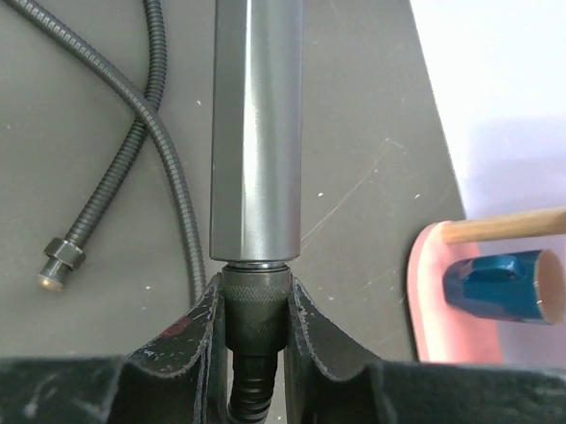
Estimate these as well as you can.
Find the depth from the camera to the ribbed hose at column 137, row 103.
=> 28.7 cm
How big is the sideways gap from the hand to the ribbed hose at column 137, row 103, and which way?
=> 9.8 cm left
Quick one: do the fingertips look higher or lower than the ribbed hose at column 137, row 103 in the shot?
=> lower
